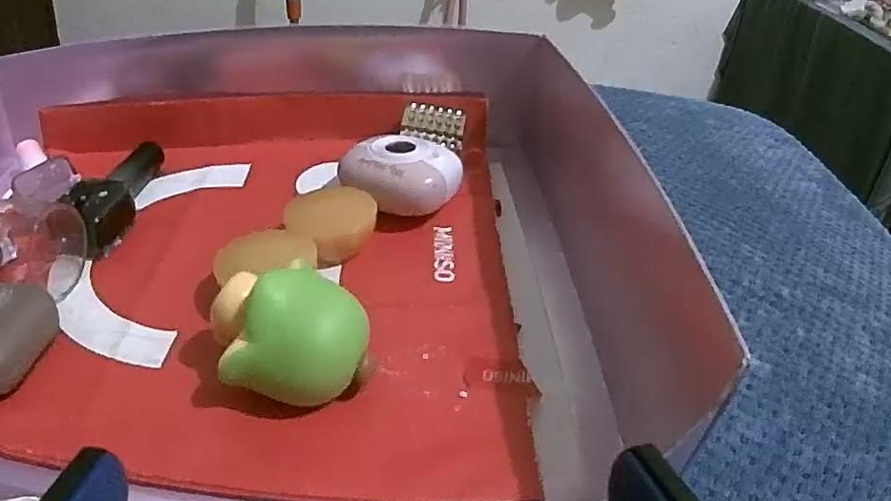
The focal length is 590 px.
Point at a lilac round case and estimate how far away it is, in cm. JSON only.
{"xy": [413, 176], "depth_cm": 23.6}
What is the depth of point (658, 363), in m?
0.144
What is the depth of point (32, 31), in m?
1.228
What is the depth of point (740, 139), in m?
0.356
